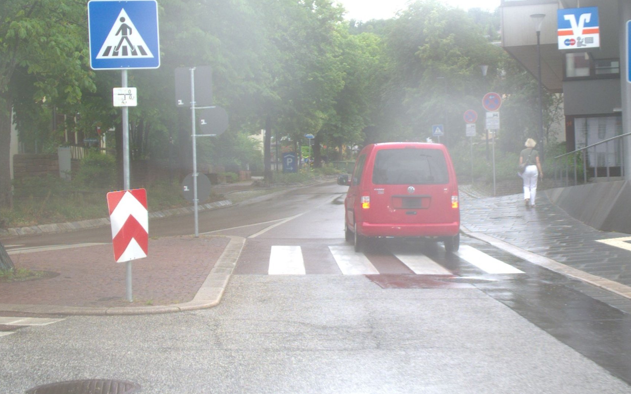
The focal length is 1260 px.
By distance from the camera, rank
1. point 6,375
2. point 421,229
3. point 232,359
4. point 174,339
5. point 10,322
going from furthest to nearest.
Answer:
point 421,229, point 10,322, point 174,339, point 232,359, point 6,375

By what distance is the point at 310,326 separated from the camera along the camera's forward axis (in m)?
12.2

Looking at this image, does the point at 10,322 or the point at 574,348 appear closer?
the point at 574,348

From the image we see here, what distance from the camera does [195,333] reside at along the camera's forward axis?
11429mm

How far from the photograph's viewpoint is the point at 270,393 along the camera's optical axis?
8585 millimetres

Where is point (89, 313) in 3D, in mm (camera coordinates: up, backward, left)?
(-1202, -13170, 2354)

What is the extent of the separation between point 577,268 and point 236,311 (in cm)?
650

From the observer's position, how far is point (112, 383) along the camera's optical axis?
9092mm

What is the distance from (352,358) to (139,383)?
1911 mm

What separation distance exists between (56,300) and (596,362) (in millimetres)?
6091

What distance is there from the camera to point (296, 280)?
53.7ft

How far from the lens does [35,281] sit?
15.9 meters

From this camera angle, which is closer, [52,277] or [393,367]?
[393,367]

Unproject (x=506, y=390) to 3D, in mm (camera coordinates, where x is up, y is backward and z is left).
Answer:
(-1320, -8720, -1316)

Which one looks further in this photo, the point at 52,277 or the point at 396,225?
the point at 396,225

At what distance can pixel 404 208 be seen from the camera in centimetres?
2000

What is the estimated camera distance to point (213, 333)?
11.4 meters

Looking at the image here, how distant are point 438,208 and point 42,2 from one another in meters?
7.41

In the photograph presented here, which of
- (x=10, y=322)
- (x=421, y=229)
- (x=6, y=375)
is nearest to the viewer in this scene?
(x=6, y=375)

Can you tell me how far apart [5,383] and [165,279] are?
24.3 ft

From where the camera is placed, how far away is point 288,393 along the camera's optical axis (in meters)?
8.58

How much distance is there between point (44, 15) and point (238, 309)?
16.2ft

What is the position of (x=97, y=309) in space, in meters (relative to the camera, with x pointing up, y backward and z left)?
(-1.17, -13.18, 2.28)
